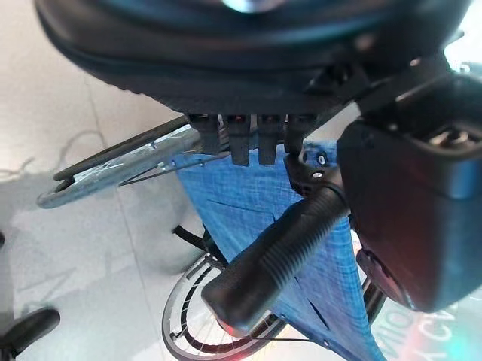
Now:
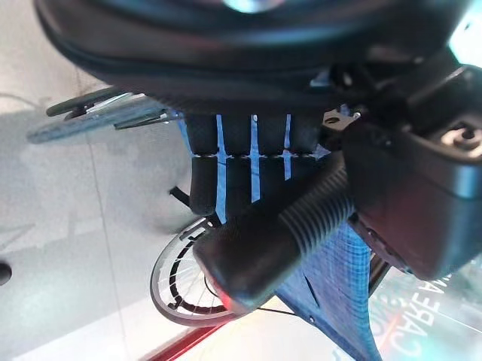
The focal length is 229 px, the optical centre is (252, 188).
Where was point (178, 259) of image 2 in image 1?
[188, 298]
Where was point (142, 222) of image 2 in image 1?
[149, 265]
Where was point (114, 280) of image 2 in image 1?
[125, 328]
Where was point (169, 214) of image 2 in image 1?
[175, 253]
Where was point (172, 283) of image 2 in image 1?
[183, 323]
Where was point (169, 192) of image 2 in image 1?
[173, 231]
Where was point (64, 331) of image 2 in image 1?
out of view
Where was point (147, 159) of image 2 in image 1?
[149, 202]
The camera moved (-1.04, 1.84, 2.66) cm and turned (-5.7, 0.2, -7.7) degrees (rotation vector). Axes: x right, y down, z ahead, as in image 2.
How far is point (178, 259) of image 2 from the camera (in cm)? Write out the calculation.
In image 1: (188, 298)
Lens distortion: small
Corrected for the turn = (188, 298) rotated by (5.7, -0.2, 7.7) degrees = (178, 262)
Parallax in y = 262 - 259 = 3 px, too small to triangulate
Estimated depth ≈ 79.5 cm
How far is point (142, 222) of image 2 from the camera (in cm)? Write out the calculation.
In image 1: (149, 265)
Lens distortion: small
Corrected for the turn = (149, 265) rotated by (5.7, -0.2, 7.7) degrees = (143, 227)
Parallax in y = 227 - 222 = 5 px, too small to triangulate
Estimated depth ≈ 77.0 cm
